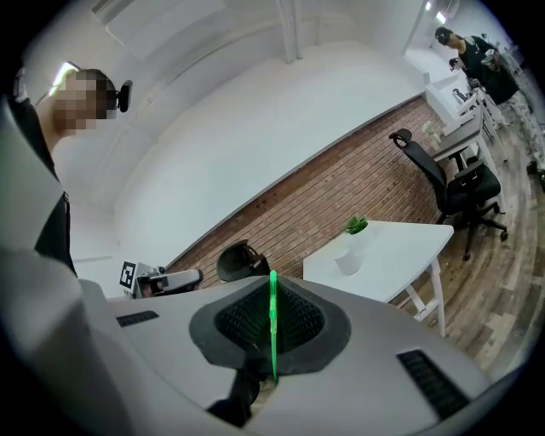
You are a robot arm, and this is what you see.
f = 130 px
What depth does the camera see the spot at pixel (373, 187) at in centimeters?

103.7 centimeters

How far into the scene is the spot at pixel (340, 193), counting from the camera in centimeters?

109.0 centimeters

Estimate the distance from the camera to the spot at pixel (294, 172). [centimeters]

117.1 centimeters

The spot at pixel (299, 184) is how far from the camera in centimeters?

115.7 centimeters

